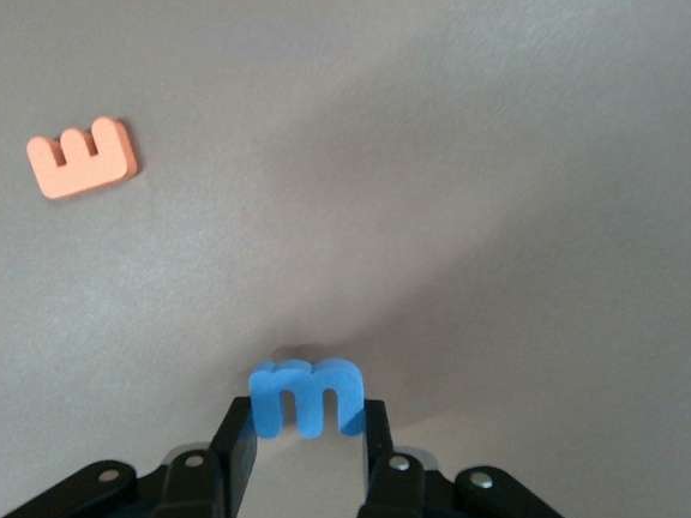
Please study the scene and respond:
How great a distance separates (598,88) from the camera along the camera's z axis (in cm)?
15.8

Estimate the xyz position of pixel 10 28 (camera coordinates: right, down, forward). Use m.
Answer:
(-0.112, -0.077, 0.153)

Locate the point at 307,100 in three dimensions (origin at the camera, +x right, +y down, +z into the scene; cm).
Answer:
(-1.3, -5.4, 15.7)

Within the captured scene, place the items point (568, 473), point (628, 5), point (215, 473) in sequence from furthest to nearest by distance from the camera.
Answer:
point (568, 473) > point (628, 5) > point (215, 473)

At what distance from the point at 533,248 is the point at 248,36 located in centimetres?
12.1

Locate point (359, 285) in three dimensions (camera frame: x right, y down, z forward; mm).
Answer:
(5, 10, 165)

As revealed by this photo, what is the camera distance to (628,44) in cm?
15.6

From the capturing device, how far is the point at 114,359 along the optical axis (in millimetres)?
168

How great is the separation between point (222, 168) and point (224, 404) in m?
0.09

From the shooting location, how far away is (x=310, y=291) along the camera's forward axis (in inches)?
6.51

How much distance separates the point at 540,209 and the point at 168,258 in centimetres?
13.2

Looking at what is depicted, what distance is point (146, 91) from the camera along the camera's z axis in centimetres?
15.6

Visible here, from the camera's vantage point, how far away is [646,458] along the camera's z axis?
17.4cm

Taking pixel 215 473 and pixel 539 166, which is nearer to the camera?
pixel 215 473

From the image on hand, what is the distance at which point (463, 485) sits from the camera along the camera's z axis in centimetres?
10.7

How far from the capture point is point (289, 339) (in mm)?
167

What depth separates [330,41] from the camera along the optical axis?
0.15m

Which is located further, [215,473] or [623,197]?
[623,197]

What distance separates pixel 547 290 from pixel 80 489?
151mm

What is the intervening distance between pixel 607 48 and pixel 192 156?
144mm

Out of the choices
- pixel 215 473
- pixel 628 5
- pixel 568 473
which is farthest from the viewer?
pixel 568 473

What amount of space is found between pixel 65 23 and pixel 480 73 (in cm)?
14.0

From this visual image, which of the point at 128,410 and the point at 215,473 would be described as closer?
the point at 215,473
